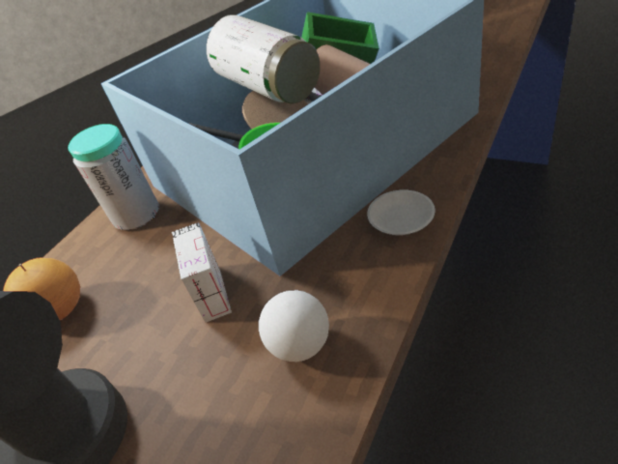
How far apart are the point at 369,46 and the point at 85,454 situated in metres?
0.599

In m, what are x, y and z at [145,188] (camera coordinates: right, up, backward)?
(-0.221, 0.059, -0.668)

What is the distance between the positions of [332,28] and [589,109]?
198.7 centimetres

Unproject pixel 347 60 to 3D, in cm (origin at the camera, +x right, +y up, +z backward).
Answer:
(5.0, 22.3, -64.6)

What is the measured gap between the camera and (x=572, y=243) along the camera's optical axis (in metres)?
1.729

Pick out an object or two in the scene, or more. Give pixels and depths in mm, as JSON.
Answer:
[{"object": "bowl", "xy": [401, 212], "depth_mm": 604}]

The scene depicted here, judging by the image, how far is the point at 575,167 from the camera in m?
2.004

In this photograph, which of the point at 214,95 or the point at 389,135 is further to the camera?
the point at 214,95

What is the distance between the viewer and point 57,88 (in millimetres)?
3660

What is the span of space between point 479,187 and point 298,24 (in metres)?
1.418

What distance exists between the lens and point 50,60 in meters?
3.553

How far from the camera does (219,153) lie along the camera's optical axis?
0.487m

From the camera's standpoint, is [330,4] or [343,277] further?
[330,4]

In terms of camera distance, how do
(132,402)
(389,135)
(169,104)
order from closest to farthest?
(132,402), (389,135), (169,104)

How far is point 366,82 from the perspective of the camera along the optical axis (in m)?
0.537

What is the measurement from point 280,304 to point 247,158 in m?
0.140

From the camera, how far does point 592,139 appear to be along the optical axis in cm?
211.0

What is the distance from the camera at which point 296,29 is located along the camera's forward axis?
813mm
